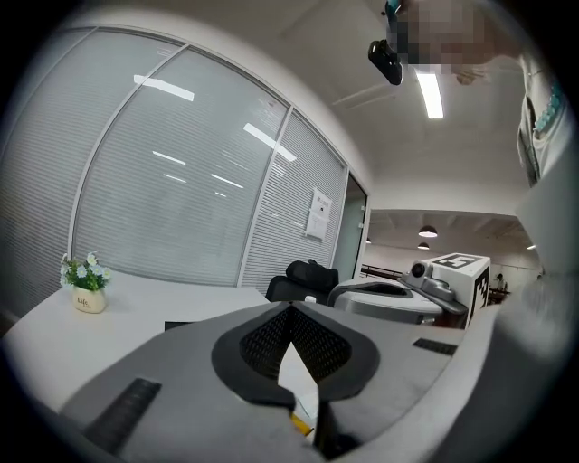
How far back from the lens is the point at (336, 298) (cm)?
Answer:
About 10.7 centimetres.
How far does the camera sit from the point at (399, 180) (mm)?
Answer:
About 2162 millimetres.
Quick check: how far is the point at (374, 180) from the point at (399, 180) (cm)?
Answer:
About 51.2 centimetres.
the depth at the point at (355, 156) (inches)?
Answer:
About 77.3 inches.
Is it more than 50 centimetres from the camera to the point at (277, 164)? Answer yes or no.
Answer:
Yes.
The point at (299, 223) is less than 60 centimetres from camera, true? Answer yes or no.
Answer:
No.
